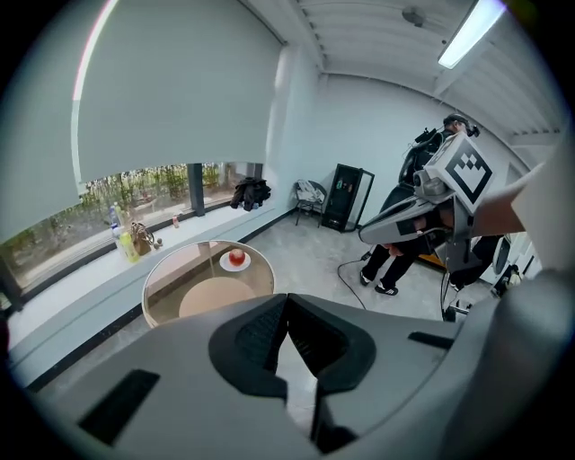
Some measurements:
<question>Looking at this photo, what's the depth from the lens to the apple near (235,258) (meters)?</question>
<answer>0.638 m</answer>
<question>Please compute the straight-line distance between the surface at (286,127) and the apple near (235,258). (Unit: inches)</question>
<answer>70.4 in</answer>
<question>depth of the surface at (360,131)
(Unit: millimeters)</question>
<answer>1981 mm</answer>
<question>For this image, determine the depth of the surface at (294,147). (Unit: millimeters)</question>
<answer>1971 mm</answer>
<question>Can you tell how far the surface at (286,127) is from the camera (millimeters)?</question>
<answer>1562 mm</answer>
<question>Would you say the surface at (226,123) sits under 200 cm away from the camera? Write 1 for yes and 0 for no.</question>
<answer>1</answer>
